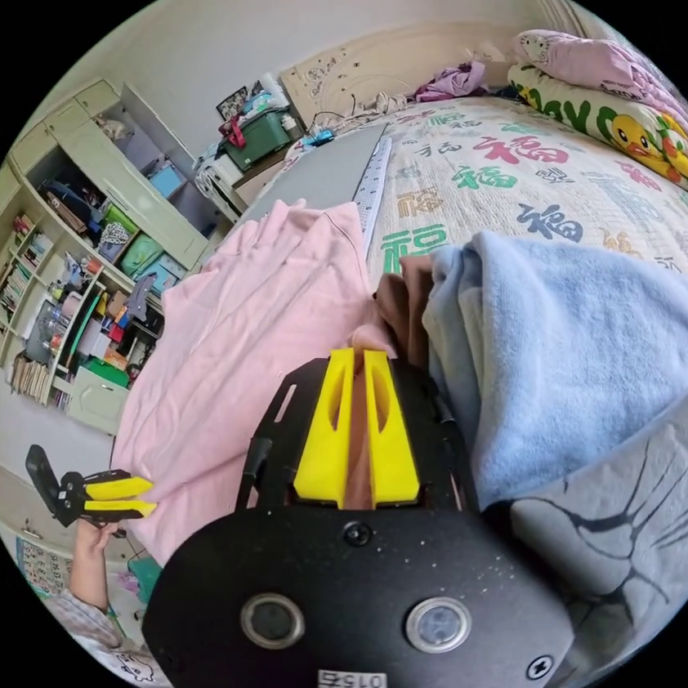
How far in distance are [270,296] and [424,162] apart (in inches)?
19.57

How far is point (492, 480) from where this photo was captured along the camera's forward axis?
0.081 meters

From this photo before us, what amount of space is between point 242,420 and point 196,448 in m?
0.091

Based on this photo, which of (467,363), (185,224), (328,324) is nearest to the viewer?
(467,363)

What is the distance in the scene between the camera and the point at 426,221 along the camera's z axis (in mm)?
331

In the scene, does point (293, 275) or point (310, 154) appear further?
point (310, 154)

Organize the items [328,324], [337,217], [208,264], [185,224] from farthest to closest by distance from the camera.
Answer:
[185,224], [208,264], [337,217], [328,324]

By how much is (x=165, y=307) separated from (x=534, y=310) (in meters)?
0.830

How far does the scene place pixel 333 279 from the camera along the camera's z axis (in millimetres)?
295

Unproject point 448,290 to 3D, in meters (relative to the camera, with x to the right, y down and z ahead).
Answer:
(0.070, -0.037, 0.145)

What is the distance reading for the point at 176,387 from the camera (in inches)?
13.89

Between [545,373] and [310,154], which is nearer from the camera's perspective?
[545,373]

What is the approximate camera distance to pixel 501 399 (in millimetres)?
88

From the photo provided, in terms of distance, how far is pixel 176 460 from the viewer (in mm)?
253

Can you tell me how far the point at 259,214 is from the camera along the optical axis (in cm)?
74.2

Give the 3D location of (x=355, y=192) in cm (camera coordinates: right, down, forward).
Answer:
(2.4, -35.7, 47.9)

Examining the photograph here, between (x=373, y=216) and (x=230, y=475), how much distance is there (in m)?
0.465

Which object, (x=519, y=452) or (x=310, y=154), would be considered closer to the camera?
(x=519, y=452)

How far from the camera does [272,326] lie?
306 millimetres

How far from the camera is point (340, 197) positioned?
498mm

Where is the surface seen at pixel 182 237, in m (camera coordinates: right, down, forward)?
(-1.926, -1.285, 2.209)

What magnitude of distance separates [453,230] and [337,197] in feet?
1.104

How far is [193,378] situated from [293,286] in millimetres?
233
